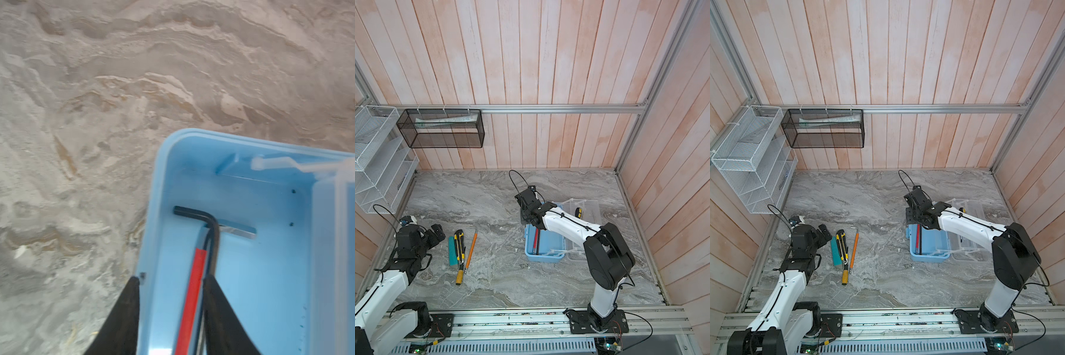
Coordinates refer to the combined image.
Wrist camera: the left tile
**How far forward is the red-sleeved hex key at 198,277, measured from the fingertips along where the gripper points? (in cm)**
5.5 cm.

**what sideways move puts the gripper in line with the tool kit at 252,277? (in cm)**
7.9 cm right.

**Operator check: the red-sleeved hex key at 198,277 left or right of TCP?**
Right.

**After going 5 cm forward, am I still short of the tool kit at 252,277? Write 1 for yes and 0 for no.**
1

